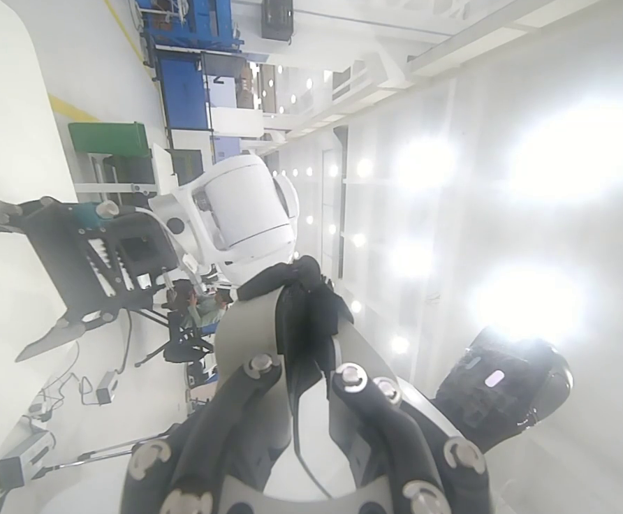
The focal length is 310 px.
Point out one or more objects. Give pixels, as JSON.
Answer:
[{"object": "thin black strand", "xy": [297, 432]}]

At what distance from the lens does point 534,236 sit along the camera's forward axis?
9.147 feet

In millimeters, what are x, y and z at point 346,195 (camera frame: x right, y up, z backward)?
(696, 1137, -6312)

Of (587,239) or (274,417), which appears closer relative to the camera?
(274,417)

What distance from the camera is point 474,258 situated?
341.8cm

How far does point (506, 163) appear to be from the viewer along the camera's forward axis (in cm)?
294.9

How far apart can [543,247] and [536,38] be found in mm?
1674

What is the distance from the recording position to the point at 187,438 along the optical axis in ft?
0.243

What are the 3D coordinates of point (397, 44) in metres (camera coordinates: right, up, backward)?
(0.988, 2.384, -3.948)

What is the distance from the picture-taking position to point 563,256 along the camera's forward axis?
257.1cm

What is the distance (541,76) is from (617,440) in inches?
119.48

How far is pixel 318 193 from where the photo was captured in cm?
695.1

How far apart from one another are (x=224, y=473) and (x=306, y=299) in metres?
0.077

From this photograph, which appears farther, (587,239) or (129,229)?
(587,239)

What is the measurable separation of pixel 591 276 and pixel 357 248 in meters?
3.964

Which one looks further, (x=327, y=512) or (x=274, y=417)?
(x=274, y=417)

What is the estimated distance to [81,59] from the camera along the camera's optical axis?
265.6cm

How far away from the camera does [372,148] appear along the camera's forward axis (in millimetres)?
5490
